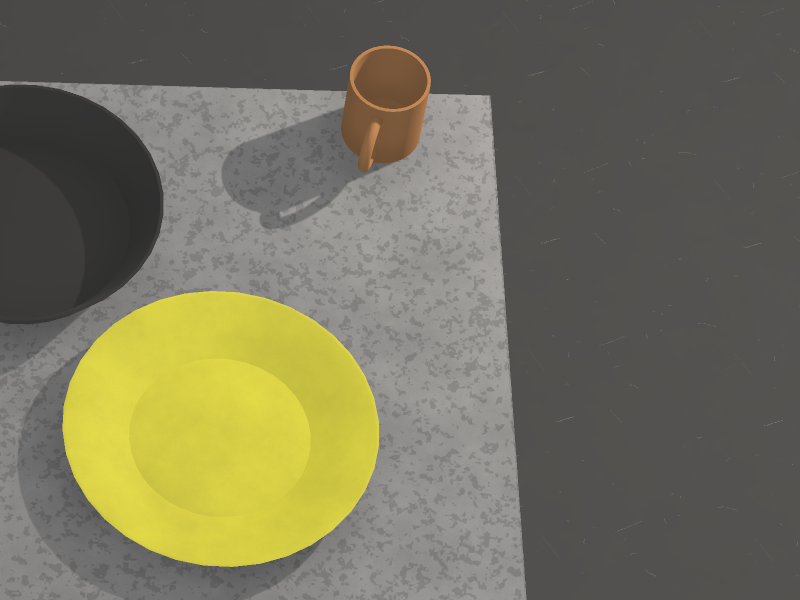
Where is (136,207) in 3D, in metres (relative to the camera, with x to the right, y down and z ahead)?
(-0.226, -0.079, 2.806)

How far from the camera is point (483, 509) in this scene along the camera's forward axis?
2705 millimetres

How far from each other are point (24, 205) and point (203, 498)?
1.052ft

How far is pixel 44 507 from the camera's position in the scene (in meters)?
2.660

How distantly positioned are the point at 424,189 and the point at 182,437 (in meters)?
0.335

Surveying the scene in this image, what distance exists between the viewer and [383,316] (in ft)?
9.165

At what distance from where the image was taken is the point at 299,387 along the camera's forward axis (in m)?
2.740

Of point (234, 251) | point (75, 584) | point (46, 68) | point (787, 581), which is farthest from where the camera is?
point (46, 68)

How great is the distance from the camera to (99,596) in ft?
8.605

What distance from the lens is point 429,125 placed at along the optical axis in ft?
9.532

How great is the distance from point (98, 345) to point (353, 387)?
0.707 ft

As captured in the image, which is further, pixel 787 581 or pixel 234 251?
pixel 787 581

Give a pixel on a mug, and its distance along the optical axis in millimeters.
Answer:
[385, 105], 2906 millimeters

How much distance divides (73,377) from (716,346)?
4.116ft

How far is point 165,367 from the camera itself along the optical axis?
107.74 inches

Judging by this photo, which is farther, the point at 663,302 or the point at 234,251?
the point at 663,302

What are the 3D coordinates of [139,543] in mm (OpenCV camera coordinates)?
(-209, 196, 2626)

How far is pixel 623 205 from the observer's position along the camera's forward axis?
3.873 meters
